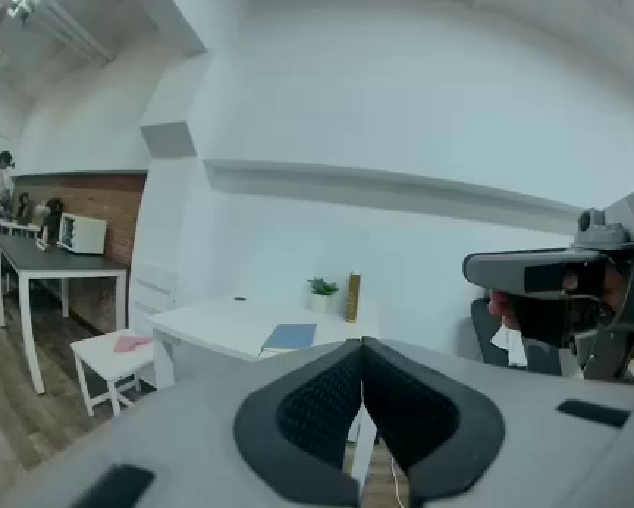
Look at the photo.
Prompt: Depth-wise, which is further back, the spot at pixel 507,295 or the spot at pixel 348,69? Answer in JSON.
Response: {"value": "spot at pixel 348,69"}

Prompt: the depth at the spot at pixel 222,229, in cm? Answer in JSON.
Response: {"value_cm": 127.4}

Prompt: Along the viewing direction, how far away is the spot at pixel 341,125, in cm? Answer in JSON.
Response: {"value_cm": 98.1}

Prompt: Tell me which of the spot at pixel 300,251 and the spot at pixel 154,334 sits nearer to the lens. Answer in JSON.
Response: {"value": "spot at pixel 154,334"}

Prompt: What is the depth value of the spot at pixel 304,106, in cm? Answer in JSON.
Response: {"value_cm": 101.9}

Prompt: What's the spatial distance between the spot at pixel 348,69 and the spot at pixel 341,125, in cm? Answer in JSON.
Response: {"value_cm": 37.8}

